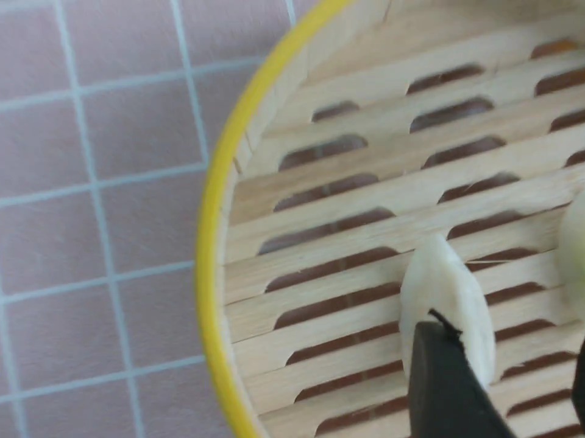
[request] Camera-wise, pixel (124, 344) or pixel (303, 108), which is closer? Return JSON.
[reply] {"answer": "pixel (303, 108)"}
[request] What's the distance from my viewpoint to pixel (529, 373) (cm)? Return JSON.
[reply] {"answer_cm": 18.2}
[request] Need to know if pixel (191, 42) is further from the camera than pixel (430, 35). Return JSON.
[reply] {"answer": true}
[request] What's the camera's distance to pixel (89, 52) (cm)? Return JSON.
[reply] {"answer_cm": 22.6}
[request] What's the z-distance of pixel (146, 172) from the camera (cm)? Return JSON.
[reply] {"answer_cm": 22.5}
